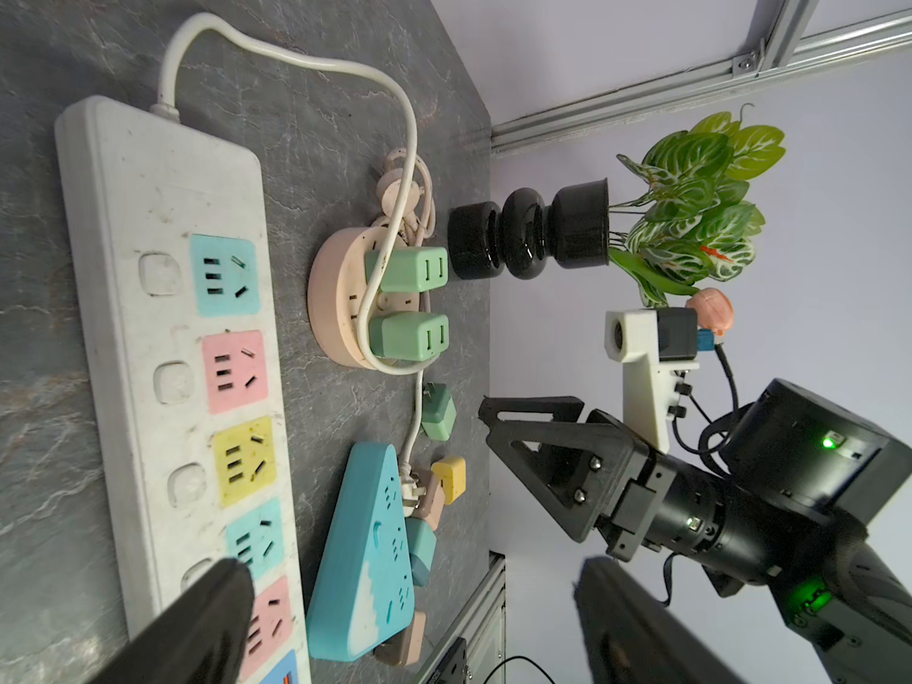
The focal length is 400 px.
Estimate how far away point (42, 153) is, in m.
0.15
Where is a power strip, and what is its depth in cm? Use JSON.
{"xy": [162, 187], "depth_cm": 16.2}
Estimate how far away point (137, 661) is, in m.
0.07
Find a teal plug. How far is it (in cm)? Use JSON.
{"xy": [440, 412], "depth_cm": 41.1}
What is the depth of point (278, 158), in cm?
25.4
